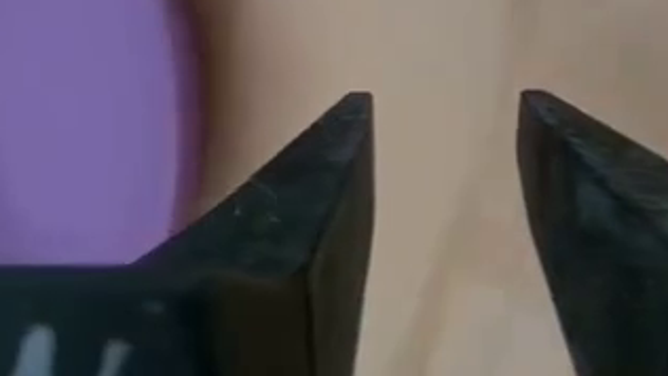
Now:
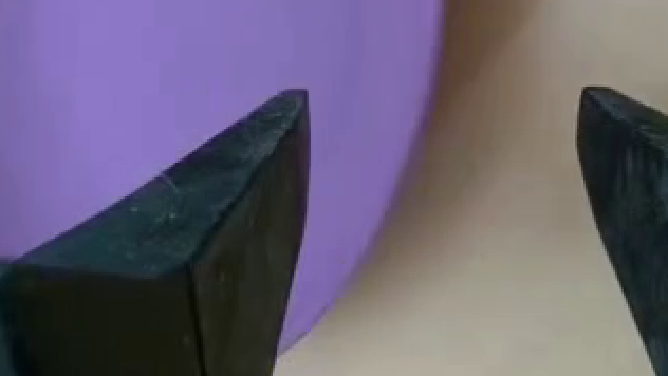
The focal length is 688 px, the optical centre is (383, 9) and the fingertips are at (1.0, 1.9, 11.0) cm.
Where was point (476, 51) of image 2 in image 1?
[218, 36]
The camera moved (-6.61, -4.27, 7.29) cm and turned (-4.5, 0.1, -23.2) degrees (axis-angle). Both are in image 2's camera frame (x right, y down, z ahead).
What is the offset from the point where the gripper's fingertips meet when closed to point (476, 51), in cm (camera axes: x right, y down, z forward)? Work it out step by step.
Same point in image 1: (218, 36)
Lens distortion: small
Without the rotation = (218, 36) rotated by (4.5, -0.1, 23.2) degrees = (230, -84)
Disparity in x = 230 - 476 = -246 px
Pixels from centre = 230 - 383 = -153 px
Depth = (focal length × move right - pixels from centre × move ahead) / disparity = (688 × (-6.61) - (-153) × 7.29) / (-246) = (-4547.68 - (-1115.37)) / (-246) = -3432.31 / (-246) = 14.0 cm
Right of the camera = (x - centre x) × depth / focal length = (476 - 383) × 14.0 / 688 = 1.9 cm
Down from the camera = (y - centre y) × depth / focal length = (51 - 9) × 14.0 / 688 = 0.9 cm
From the fingertips = (right, down, depth) - fingertips = (1.9, 0.9, 14.0) - (1.0, 1.9, 11.0) = (0.9, -1.0, 3.0) cm
Between the fingers? no
